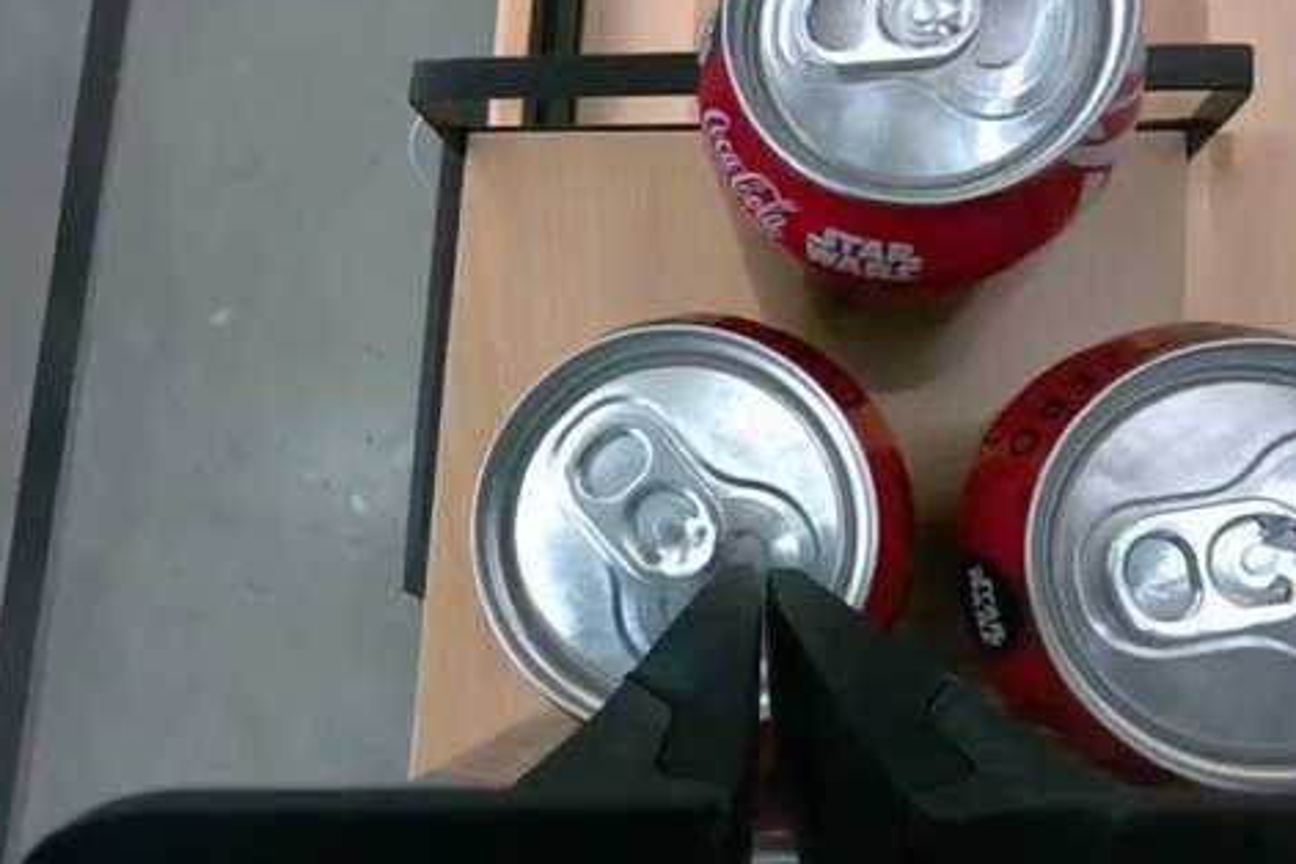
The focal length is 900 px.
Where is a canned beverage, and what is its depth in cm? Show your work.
Position in the image: (920, 92)
Edges: (700, 116), (1137, 116)
Apparent span = 1137 - 700 = 437 px
Physical span ~ 5.9 cm
Depth = focal length * physical span / apparent span = 900 * 5.9 / 437 = 12.2 cm
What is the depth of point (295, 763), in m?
1.27
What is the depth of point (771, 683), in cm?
9.3
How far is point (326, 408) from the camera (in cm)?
132.0
